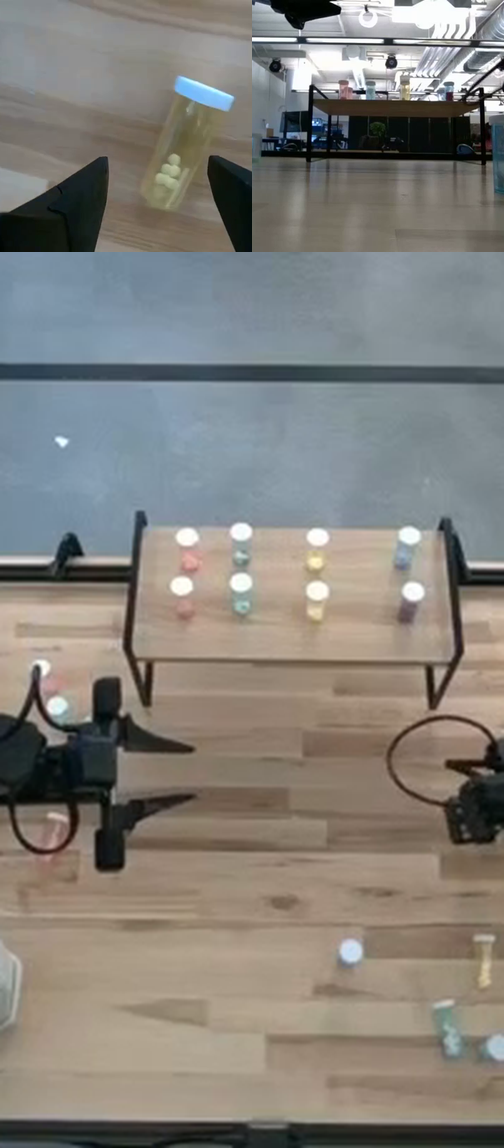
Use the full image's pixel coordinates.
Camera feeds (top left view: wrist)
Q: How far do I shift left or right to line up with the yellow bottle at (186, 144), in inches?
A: right: 0.6 in
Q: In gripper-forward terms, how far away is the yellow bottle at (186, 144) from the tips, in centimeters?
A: 1.6 cm
